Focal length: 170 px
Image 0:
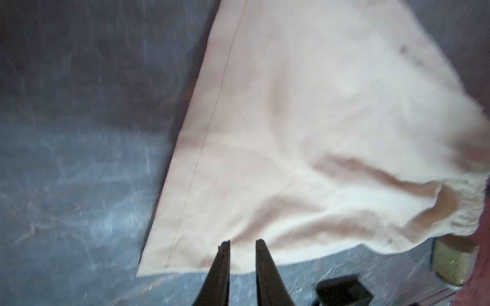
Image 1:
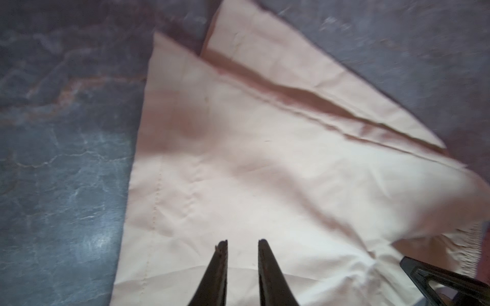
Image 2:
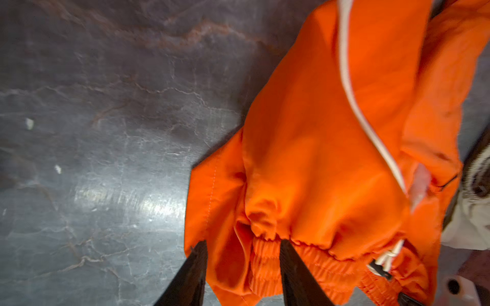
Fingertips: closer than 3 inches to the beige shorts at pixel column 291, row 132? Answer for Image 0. no
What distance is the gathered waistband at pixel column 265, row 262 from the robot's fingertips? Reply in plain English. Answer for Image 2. Straight-line range from the fingertips to the gathered waistband at pixel column 265, row 262: 2.5 inches.
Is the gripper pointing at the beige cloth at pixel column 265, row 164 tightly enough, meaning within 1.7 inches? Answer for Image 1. yes
